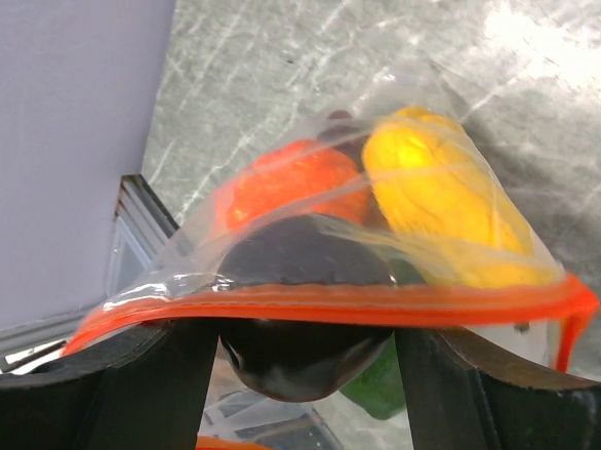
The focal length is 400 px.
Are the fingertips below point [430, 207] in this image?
Yes.

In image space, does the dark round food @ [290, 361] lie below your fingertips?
Yes.

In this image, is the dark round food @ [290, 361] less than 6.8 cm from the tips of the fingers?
Yes.

